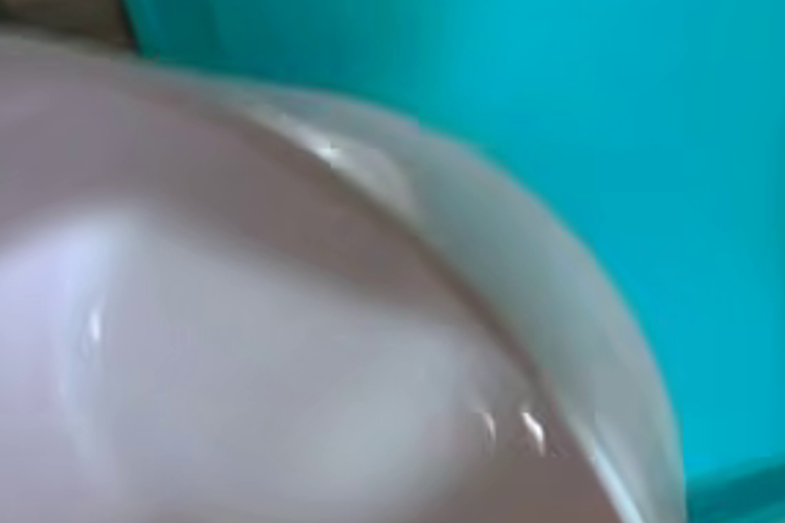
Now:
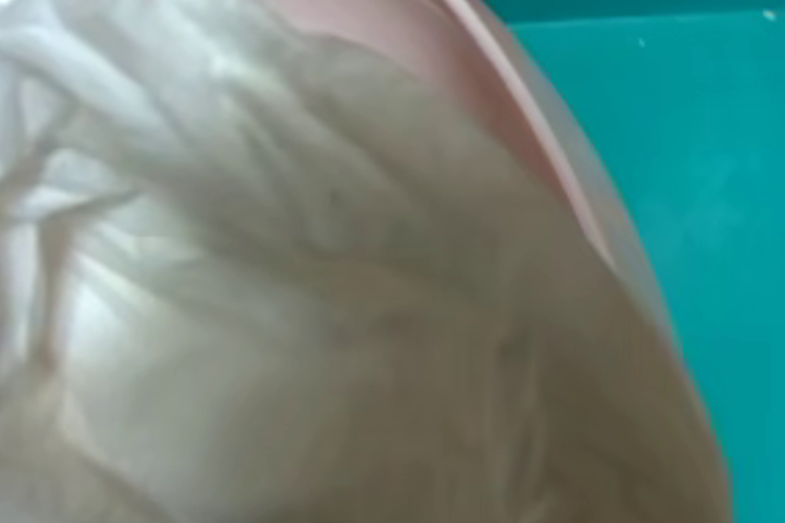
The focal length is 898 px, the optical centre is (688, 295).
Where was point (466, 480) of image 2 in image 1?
out of view
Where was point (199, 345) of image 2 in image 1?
out of view
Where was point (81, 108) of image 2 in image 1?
out of view
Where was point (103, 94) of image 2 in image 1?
out of view
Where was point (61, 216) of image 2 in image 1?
out of view
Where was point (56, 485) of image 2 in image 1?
out of view
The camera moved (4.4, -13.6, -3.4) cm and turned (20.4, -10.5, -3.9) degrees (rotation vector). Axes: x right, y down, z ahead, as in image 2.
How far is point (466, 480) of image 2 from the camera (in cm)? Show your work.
Match in image 1: out of view, so can't triangulate
Depth by eye ≈ 11.6 cm
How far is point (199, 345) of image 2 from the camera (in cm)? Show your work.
Match in image 1: out of view, so can't triangulate
Depth by eye ≈ 13.2 cm
